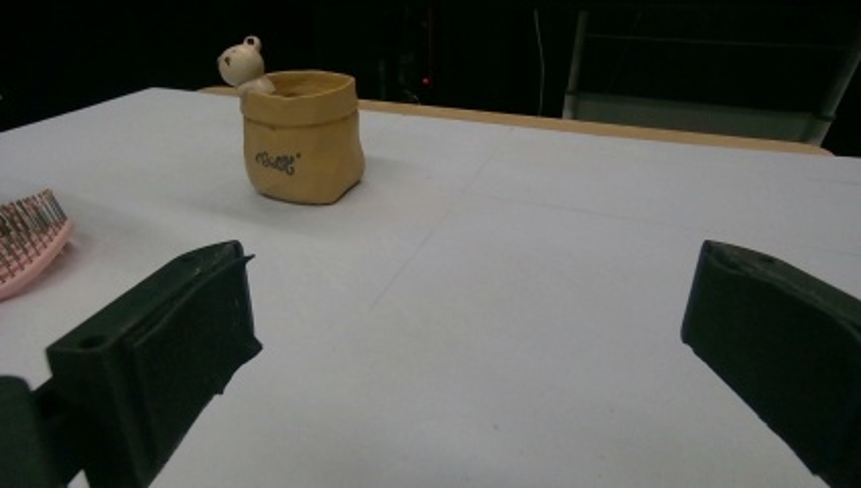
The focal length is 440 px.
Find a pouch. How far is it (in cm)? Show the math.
Position in the image: (301, 139)
Opposite edges: (242, 133), (358, 102)
Apparent size = √((358 − 242)² + (133 − 102)²) = 120 px
Physical size ≈ 8.2 cm
Distance from the camera = focal length × physical size ÷ apparent size = 440 × 8.2 ÷ 120 = 30.1 cm
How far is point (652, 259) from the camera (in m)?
0.248
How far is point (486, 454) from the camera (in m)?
0.156
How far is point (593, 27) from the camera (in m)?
1.497
